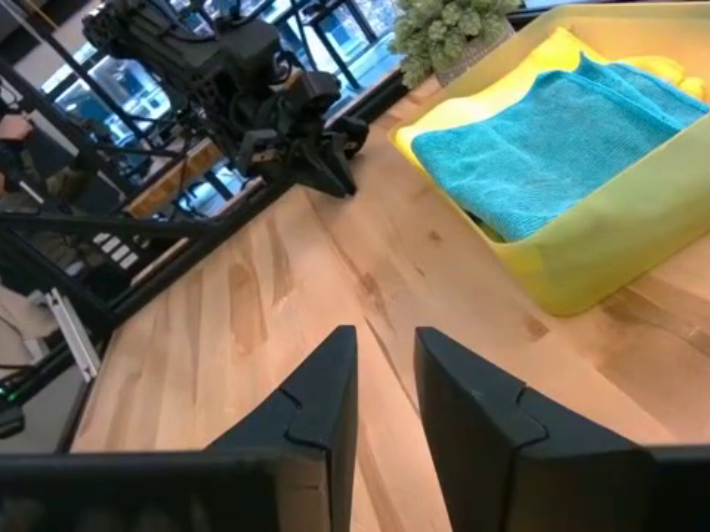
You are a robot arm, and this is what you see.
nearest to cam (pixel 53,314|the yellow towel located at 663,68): The yellow towel located at 663,68
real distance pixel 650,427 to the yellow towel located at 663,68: 24.7 cm
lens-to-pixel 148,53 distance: 58.7 cm
